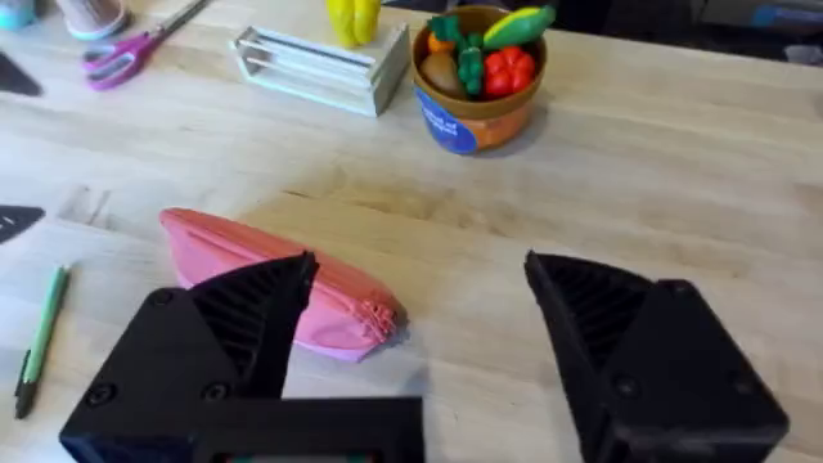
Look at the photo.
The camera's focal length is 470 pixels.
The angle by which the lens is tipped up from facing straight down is 27 degrees.
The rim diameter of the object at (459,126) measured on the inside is 125 mm.
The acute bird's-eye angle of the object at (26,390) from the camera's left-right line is 85 degrees.
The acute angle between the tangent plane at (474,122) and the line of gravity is 6 degrees.
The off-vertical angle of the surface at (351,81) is 15 degrees.
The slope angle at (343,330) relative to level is 72 degrees.
